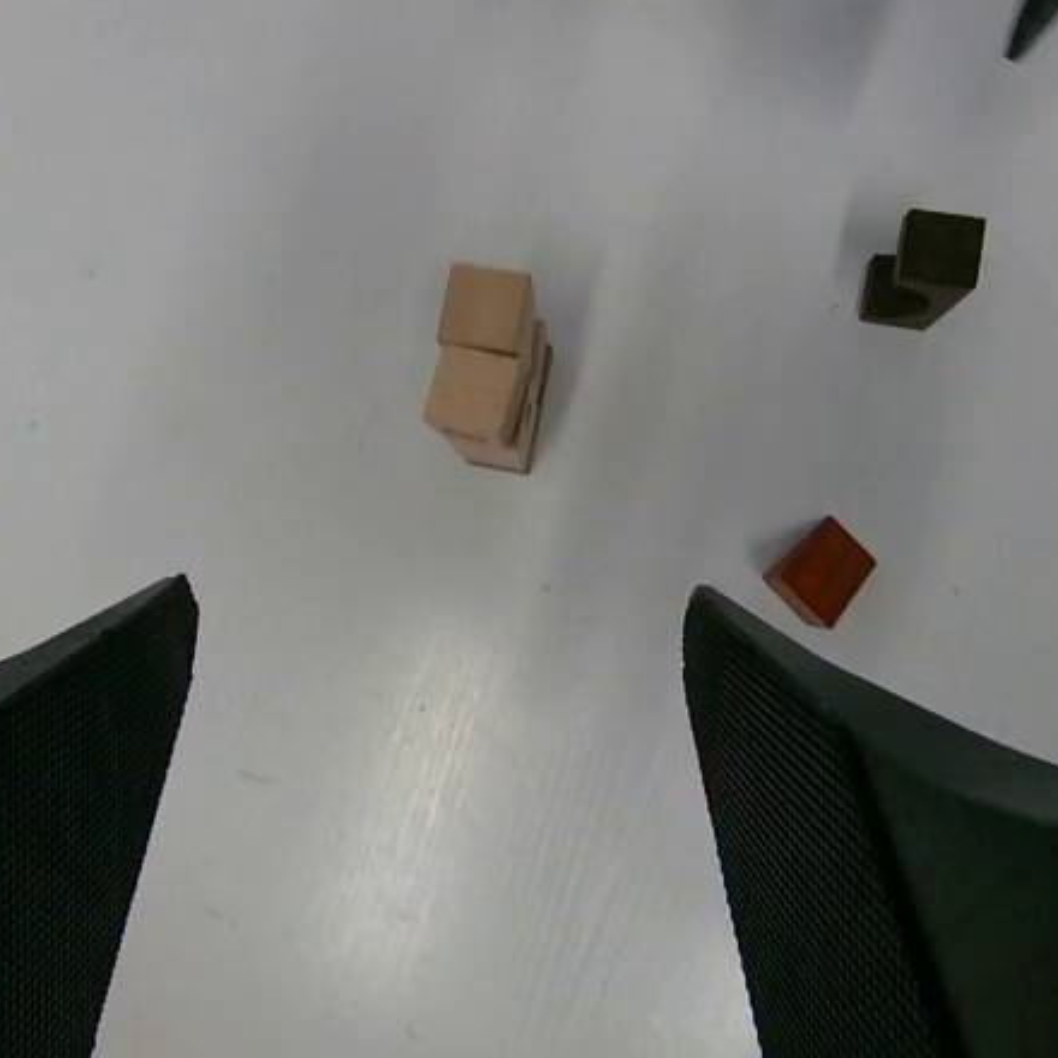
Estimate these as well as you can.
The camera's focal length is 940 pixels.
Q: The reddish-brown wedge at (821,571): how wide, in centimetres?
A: about 3.2 cm
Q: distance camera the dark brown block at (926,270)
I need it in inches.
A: about 14.5 in
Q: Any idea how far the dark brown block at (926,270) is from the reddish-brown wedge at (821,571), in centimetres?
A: about 12.7 cm
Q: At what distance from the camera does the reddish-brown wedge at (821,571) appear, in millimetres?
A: about 392 mm
